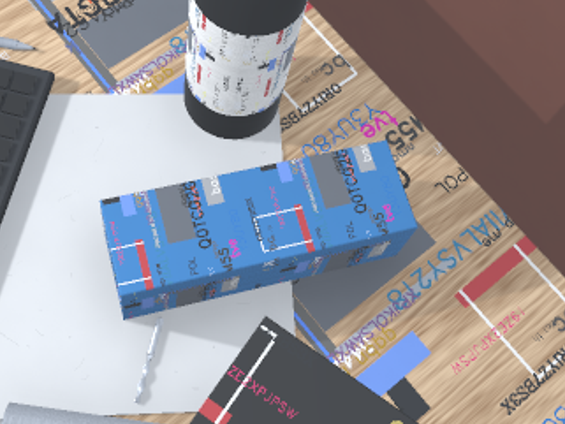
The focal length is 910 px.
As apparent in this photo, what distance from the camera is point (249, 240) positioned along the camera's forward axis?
1.990 ft

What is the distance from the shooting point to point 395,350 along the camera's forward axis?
0.661 meters

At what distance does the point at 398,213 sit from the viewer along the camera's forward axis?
2.059ft

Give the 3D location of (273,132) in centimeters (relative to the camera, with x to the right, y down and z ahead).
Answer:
(-0.7, -6.2, 70.8)

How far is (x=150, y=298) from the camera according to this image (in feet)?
1.988

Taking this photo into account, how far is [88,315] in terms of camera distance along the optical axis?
638 mm

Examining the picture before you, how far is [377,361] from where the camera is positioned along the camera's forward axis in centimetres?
65.6

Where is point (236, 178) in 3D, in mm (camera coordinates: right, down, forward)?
(-31, -23, 621)

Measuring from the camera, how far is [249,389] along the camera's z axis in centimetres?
43.0

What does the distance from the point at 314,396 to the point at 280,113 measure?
32.9 cm

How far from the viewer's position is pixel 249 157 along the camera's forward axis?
2.289 ft

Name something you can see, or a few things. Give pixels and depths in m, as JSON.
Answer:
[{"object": "box", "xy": [256, 227], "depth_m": 0.610}]
